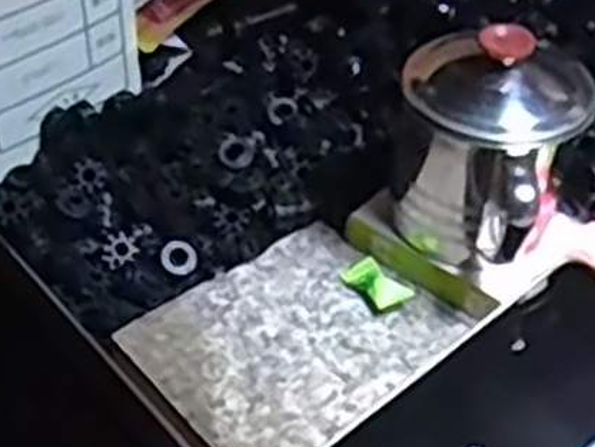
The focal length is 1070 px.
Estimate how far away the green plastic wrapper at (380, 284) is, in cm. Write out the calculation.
Edges: (354, 262), (400, 307)
True size ≈ 3.1 cm
Apparent size = √((400 - 354)² + (307 - 262)²) = 64 px
Distance = focal length × true size / apparent size = 1070 × 3.1 / 64 = 51.8 cm
